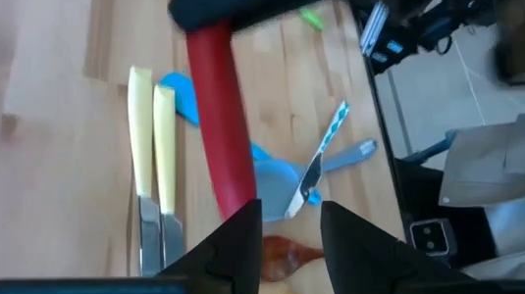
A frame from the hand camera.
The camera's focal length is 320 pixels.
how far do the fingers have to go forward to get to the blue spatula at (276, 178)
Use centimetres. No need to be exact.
About 19 cm
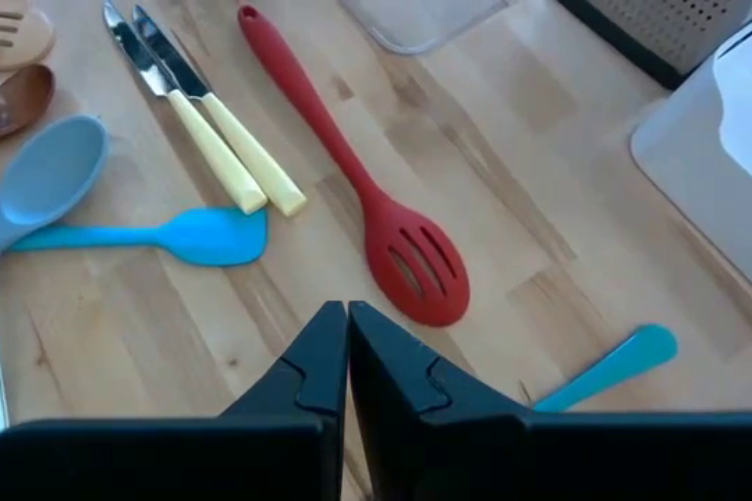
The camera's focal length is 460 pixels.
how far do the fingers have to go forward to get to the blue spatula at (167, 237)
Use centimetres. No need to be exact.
About 18 cm
